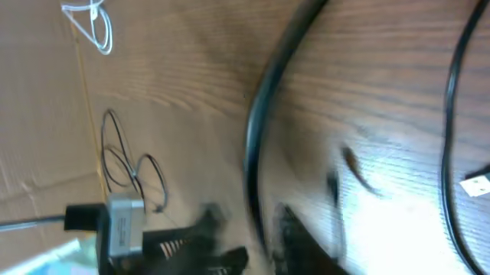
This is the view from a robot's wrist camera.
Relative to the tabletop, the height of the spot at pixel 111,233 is 17.8 cm.
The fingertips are 16.7 cm off the tabletop.
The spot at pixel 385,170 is 0.0 cm above the tabletop.
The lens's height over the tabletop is 22.6 cm.
